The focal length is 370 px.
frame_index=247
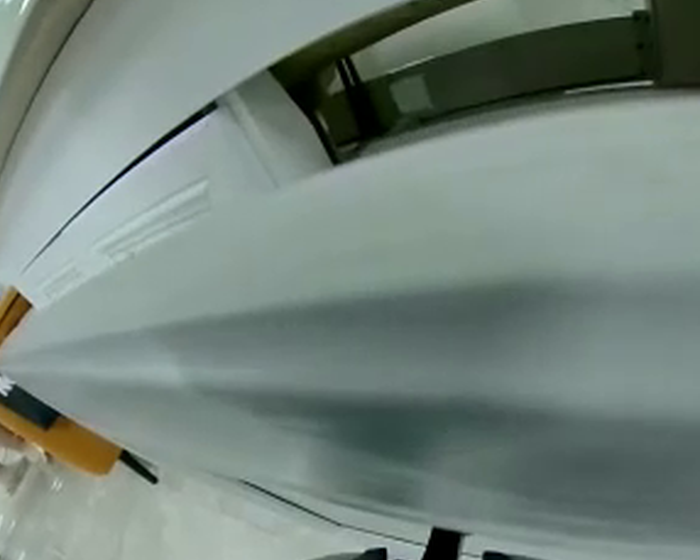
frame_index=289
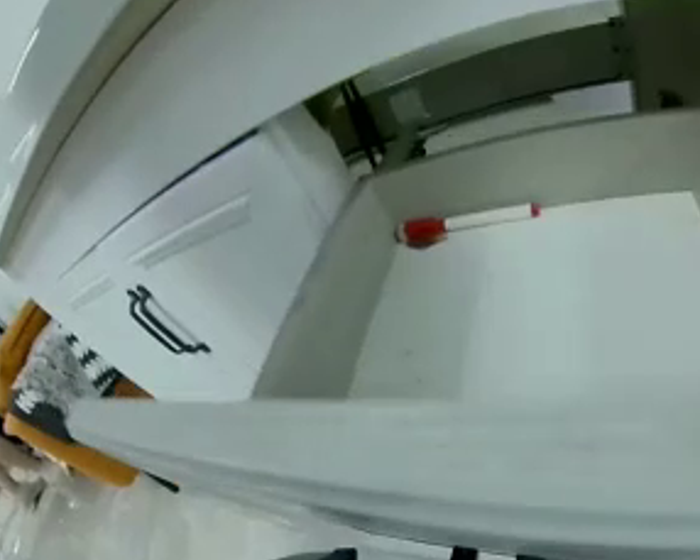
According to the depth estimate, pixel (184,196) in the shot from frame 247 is 26 cm from the camera.
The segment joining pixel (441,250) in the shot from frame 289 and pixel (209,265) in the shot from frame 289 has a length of 22 cm.
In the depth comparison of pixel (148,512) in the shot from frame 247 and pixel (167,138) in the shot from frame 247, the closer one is pixel (167,138) in the shot from frame 247.
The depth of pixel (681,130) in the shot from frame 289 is 17 cm.
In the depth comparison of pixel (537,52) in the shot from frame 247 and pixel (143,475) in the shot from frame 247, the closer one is pixel (537,52) in the shot from frame 247.
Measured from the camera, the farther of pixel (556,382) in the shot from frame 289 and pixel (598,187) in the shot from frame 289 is pixel (598,187) in the shot from frame 289.
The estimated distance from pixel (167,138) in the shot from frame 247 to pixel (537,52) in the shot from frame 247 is 60 cm.
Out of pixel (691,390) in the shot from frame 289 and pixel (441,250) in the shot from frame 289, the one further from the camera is pixel (441,250) in the shot from frame 289.
